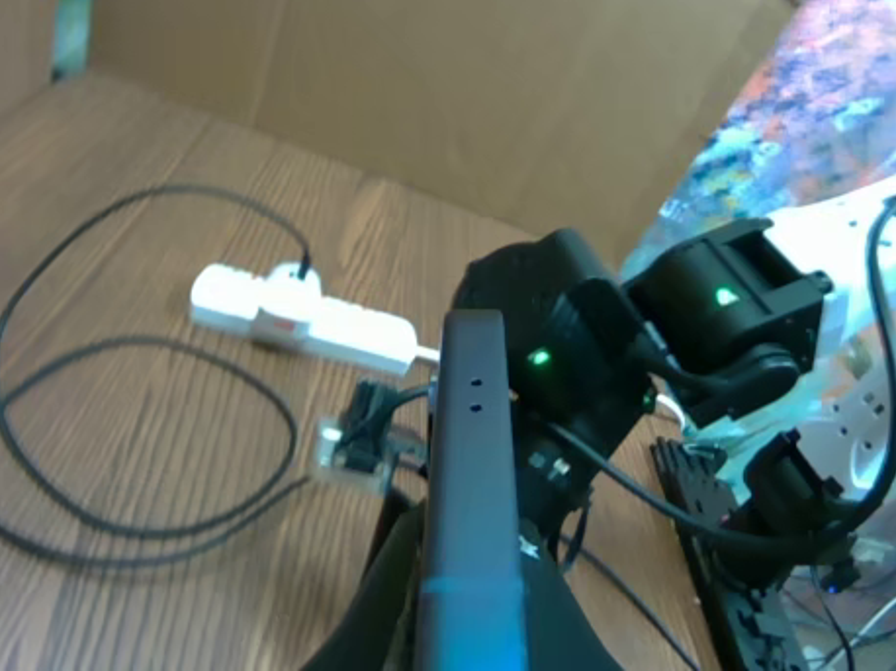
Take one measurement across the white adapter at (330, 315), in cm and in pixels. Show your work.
True size ≈ 20.5 cm
Endpoints: (195, 282), (416, 337)
Size in pixels = √((416 − 195)² + (337 − 282)²) = 228 px
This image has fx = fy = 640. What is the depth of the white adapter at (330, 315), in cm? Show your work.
Distance from the camera = focal length × true size / size in pixels = 640 × 20.5 / 228 = 57.5 cm
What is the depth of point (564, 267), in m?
0.27
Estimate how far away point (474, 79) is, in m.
0.84
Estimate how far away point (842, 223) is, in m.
0.31
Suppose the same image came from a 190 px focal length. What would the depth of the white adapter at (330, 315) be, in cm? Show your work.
Distance from the camera = focal length × true size / size in pixels = 190 × 20.5 / 228 = 17.1 cm
